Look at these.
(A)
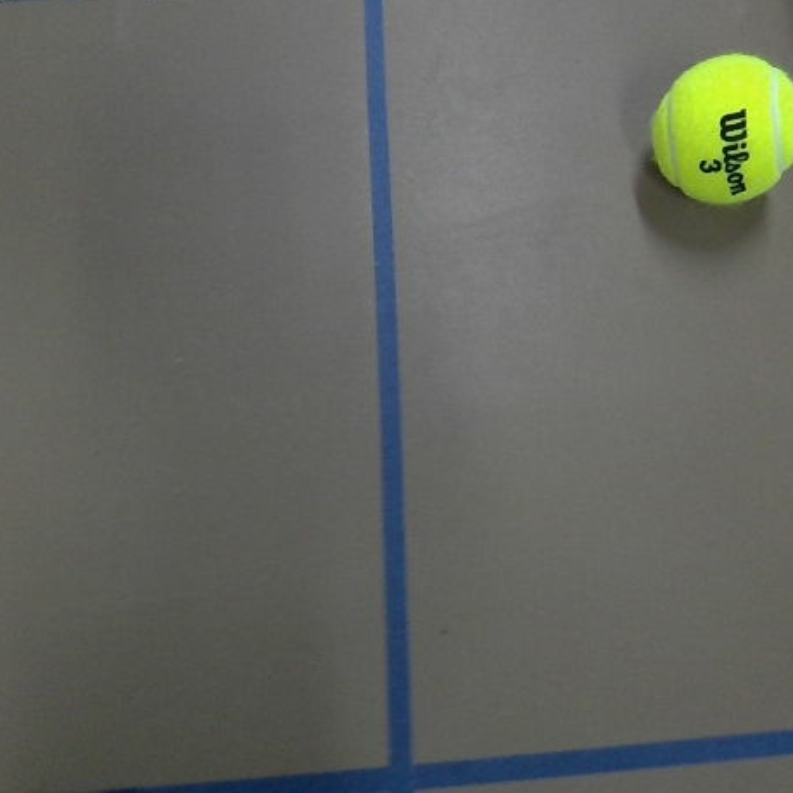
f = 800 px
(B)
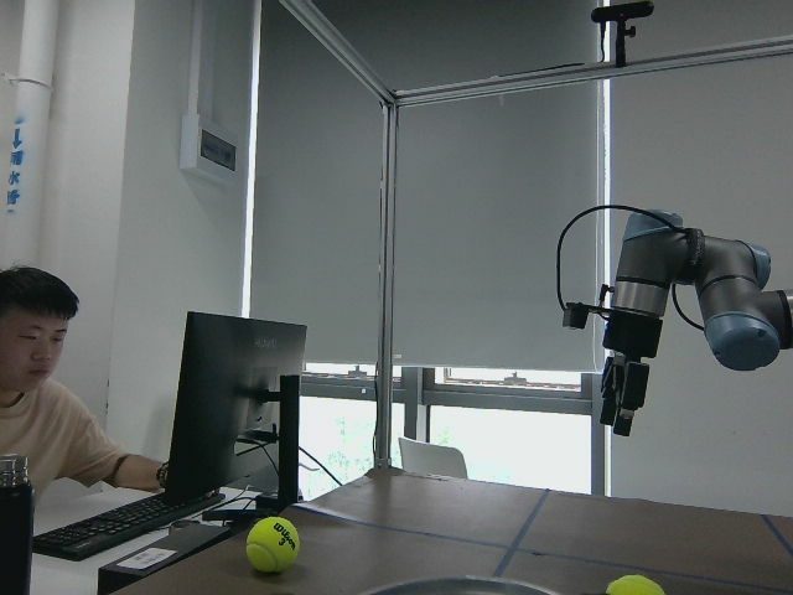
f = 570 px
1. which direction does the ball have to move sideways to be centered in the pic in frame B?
right
